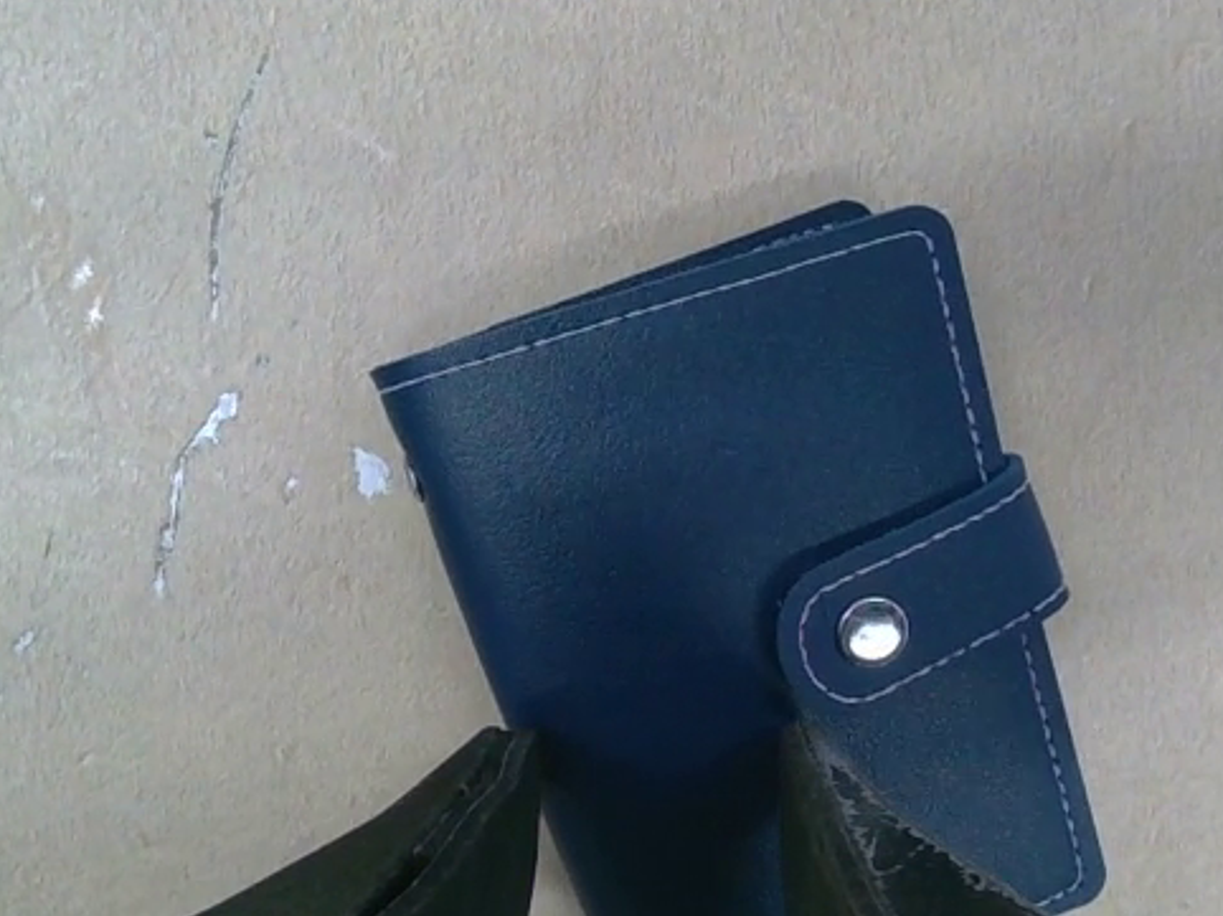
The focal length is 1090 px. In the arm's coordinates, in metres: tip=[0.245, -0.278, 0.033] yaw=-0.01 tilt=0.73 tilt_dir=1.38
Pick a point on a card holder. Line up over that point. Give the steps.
Card holder: pixel (747, 544)
Where the gripper would land: (656, 749)
Gap right in the picture: about 0.012 m
Gap up in the picture: about 0.028 m
Picture right, in the arm's axes = (cos(yaw), sin(yaw)) = (cos(-0.01), sin(-0.01)) = (1.000, -0.010)
Picture up, in the arm's axes = (-sin(yaw), cos(yaw)) = (0.010, 1.000)
Move = gap right * picture right + gap up * picture up = 0.012 * (1.000, -0.010) + 0.028 * (0.010, 1.000) = (0.012, 0.028) m
Goal = tip + move = (0.245, -0.278) + (0.012, 0.028) = (0.257, -0.250) m
Distance to move = sqrt(0.012^2 + 0.028^2) = 0.030 m
Lined up already (within 0.02 m)? 0.030 >= 0.02, so no
